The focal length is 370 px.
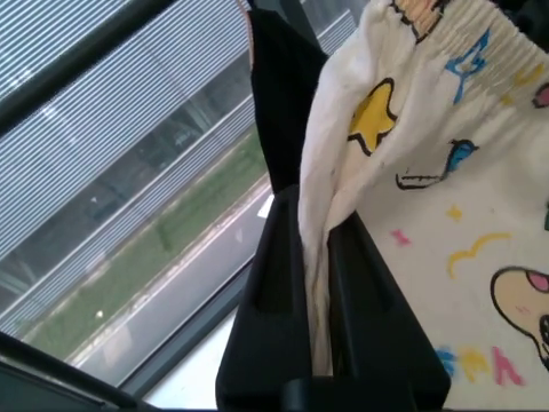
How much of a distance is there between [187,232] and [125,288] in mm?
290

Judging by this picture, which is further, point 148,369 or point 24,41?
point 148,369

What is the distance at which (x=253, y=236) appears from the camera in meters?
1.510

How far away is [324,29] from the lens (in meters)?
1.297

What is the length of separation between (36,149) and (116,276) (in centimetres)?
48.6

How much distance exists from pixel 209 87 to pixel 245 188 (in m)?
0.388

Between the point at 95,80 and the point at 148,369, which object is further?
the point at 148,369

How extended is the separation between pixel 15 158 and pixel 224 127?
0.627 meters

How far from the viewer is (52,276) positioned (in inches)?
46.00

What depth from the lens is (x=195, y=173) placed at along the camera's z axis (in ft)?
4.262

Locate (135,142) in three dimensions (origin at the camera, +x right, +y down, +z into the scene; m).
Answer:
(-0.438, -0.199, 1.166)

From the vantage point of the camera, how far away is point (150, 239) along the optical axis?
4.252ft

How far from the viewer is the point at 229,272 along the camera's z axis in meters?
1.528

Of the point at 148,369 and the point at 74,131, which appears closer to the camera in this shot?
the point at 74,131

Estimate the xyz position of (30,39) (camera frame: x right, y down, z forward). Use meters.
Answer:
(-0.631, -0.430, 0.953)

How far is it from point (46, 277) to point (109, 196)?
1.052ft

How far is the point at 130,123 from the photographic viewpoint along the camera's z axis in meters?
1.144

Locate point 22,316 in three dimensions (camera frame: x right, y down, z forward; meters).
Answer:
(-0.799, 0.350, 1.164)

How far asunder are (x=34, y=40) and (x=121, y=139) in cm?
32.7

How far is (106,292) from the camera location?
128.2 cm

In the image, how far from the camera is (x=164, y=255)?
134.3 centimetres
